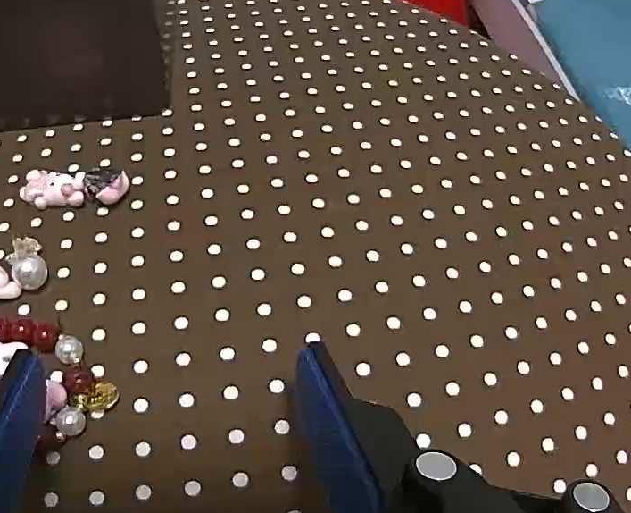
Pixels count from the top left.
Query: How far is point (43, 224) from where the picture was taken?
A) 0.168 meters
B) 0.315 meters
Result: A) 0.168 meters
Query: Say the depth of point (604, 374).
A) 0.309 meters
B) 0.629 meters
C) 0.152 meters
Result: C) 0.152 meters
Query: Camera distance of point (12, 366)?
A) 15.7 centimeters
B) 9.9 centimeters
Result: B) 9.9 centimeters
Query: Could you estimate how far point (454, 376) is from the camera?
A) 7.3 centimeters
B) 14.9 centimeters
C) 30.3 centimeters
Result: B) 14.9 centimeters
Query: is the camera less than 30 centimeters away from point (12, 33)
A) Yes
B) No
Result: A) Yes
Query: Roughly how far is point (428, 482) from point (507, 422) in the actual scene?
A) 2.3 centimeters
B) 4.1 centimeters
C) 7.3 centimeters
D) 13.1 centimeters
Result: C) 7.3 centimeters
